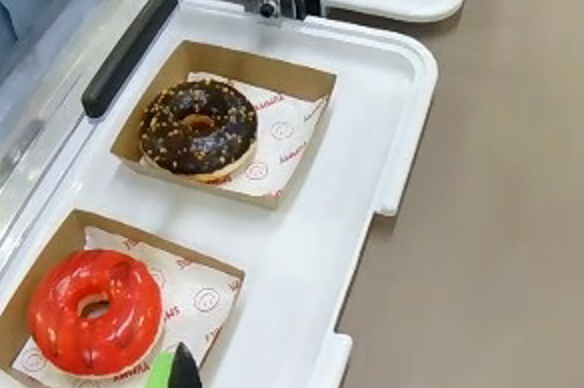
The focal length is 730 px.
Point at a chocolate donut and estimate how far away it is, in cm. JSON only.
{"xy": [199, 135], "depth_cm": 54.0}
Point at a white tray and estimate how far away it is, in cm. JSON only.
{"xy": [279, 361], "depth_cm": 45.4}
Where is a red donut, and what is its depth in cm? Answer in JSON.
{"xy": [97, 305], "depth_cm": 45.5}
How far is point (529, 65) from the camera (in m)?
0.63
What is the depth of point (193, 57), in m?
0.61
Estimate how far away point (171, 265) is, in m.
0.49
